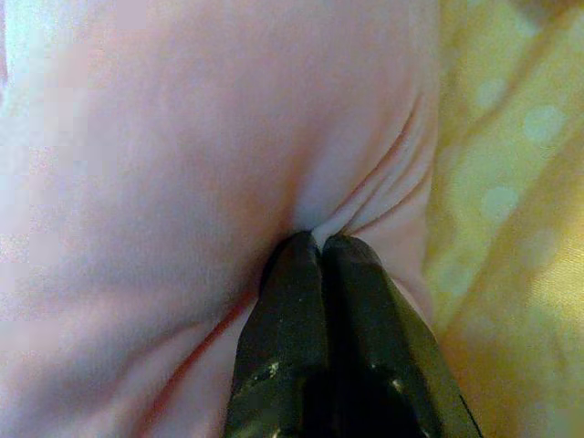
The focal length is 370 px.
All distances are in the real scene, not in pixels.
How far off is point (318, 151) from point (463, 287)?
7.5 centimetres

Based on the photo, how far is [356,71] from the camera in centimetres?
8.1

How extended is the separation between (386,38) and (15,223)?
85 mm

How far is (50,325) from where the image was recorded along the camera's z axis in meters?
0.063

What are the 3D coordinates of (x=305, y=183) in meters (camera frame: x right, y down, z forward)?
(0.003, -0.007, 0.083)

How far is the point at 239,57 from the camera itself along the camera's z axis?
0.220ft

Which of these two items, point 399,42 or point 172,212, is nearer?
point 172,212

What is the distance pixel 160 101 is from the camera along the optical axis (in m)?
0.065

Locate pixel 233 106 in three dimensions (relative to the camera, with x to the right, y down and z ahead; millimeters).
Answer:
(-11, -20, 67)

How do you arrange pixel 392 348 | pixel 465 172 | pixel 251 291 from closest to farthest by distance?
pixel 392 348 < pixel 251 291 < pixel 465 172

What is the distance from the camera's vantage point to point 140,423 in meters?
0.069

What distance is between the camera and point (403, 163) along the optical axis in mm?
105

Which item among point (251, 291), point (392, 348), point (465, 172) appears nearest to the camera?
point (392, 348)

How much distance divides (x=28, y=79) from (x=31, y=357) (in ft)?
0.164

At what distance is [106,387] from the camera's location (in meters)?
0.065

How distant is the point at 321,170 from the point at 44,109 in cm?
5.5

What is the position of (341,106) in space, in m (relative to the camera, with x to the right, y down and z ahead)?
(0.011, -0.024, 0.081)

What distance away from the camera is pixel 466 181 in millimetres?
122

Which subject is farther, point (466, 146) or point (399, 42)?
point (466, 146)

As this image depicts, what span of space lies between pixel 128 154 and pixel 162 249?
17 millimetres

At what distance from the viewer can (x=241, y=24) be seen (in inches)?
2.62

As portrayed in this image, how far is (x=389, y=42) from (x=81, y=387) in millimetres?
94

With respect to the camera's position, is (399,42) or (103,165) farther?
(399,42)
